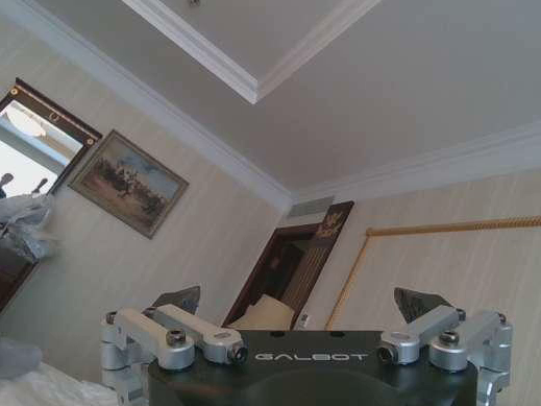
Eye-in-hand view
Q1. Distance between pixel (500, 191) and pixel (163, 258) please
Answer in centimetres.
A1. About 266.7 cm.

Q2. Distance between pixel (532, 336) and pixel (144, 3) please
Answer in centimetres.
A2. About 282.2 cm.

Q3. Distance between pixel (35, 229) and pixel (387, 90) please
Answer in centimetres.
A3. About 245.8 cm.

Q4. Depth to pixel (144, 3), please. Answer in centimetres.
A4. I'd estimate 270.3 cm.

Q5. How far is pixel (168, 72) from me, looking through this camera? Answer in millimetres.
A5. About 3228 mm from the camera.

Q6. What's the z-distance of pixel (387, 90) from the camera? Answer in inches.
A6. Roughly 87.8 in.

